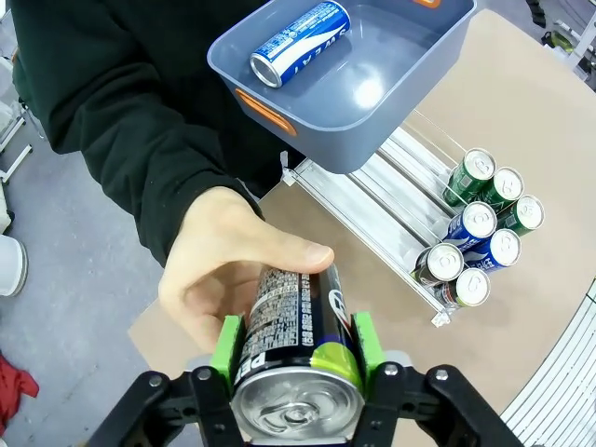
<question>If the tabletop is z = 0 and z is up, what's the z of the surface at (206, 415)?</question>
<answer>47.9 cm.</answer>
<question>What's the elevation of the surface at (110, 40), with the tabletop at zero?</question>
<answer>35.4 cm.</answer>
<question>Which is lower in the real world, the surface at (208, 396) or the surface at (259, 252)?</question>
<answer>The surface at (259, 252).</answer>
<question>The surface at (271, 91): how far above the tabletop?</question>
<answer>24.8 cm.</answer>
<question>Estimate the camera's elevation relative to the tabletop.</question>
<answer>56.8 cm.</answer>
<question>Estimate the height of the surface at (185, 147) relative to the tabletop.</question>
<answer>35.1 cm.</answer>
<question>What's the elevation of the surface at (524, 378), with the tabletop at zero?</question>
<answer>0.0 cm.</answer>
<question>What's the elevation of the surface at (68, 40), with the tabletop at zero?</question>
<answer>38.8 cm.</answer>
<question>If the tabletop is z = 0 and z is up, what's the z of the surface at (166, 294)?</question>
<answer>38.3 cm.</answer>
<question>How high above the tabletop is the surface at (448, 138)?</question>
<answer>0.0 cm.</answer>
